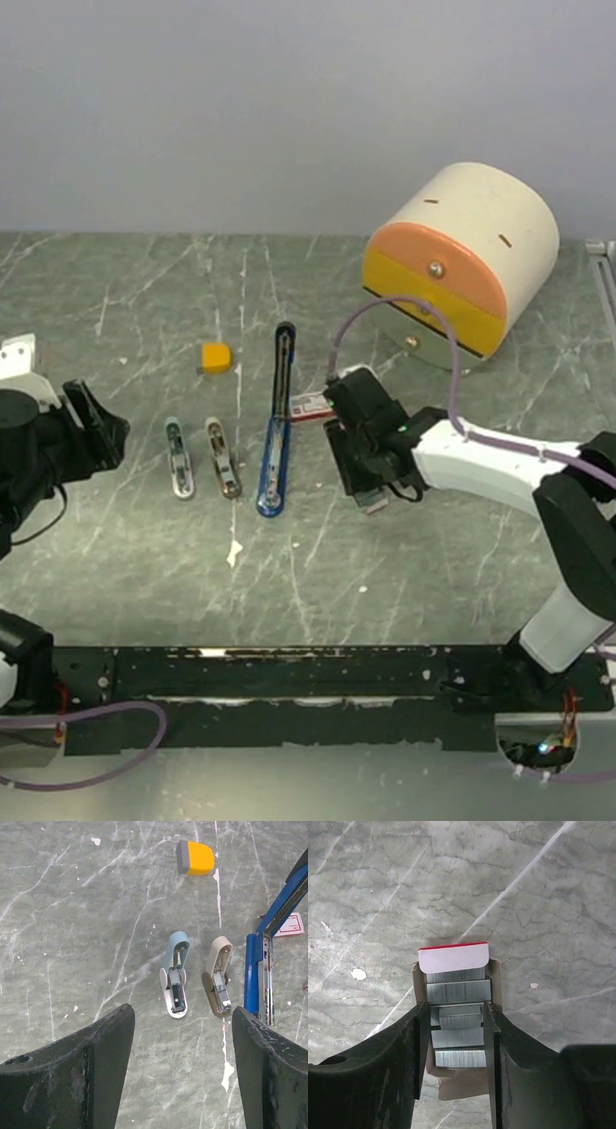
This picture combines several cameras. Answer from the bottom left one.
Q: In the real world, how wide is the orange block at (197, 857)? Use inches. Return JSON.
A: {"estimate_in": 2.2}
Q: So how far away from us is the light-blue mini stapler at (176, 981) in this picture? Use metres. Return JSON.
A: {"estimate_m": 0.352}
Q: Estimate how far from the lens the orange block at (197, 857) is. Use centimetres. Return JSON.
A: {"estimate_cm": 39.5}
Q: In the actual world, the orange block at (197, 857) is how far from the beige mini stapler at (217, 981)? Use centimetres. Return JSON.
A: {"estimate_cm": 18.0}
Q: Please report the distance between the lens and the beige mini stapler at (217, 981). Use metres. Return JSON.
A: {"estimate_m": 0.372}
